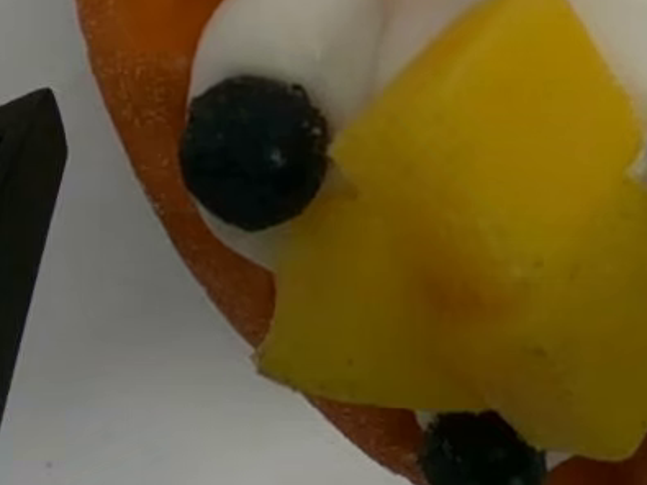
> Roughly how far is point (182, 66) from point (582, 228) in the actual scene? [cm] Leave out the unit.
4.2
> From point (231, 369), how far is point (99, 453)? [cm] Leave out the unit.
2.8
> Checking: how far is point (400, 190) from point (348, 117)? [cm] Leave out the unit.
1.0
